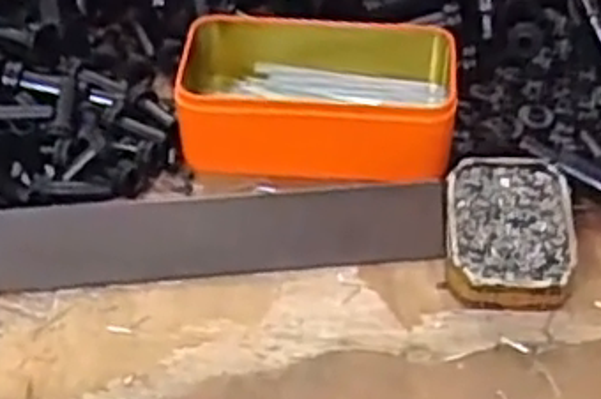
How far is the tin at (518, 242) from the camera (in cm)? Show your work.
Edges: (511, 156), (511, 308)
Real size ≈ 7.5 cm
Size in pixels = 308 − 156 = 152 px
Focal length ≈ 1010 px
Depth = focal length × real size ÷ size in pixels = 1010 × 7.5 ÷ 152 = 49.8 cm
